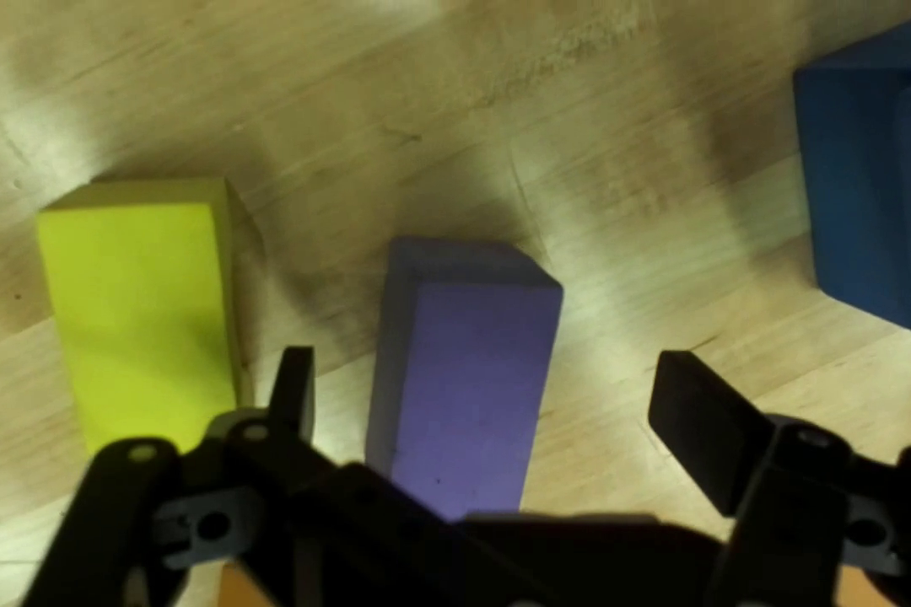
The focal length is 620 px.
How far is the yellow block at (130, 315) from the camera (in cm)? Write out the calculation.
True span ≈ 3.8 cm
Endpoints: (55, 318), (232, 313)
Span in pixels = √((232 - 55)² + (318 - 313)²) = 177 px
Distance = focal length · true span / span in pixels = 620 · 3.8 / 177 = 13.3 cm
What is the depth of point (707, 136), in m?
0.18
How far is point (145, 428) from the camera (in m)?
0.15
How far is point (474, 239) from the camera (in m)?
0.18
